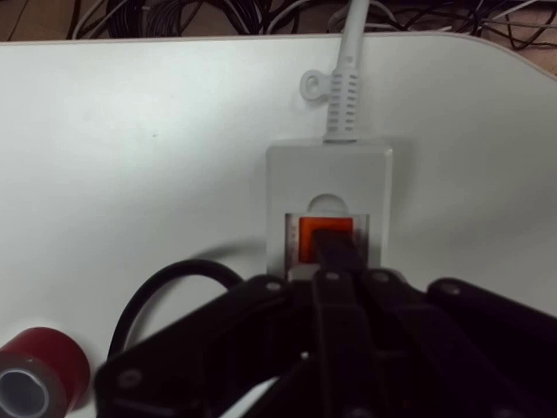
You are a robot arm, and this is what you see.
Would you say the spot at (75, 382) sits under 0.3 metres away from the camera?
Yes

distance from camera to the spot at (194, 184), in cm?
20.8 centimetres

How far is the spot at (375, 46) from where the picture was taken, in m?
0.188 metres

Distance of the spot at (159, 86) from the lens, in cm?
19.8 centimetres

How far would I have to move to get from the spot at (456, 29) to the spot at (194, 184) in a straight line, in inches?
31.2 inches

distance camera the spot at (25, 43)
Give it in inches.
7.8 inches

